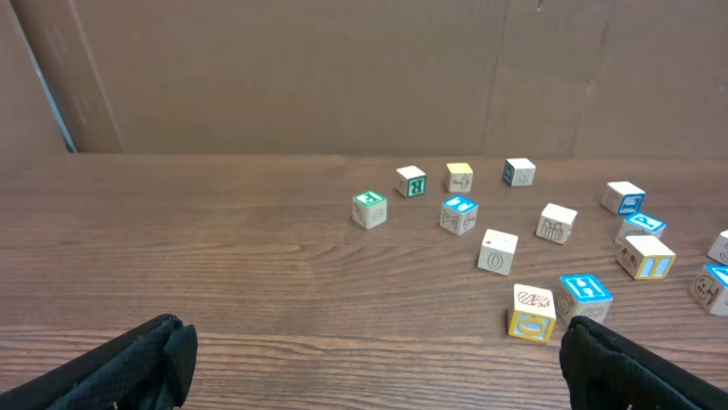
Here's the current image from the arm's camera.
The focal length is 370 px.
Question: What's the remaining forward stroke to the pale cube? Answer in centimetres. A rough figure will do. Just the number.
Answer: 14

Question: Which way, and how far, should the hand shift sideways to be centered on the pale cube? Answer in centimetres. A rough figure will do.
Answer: 13 to the right

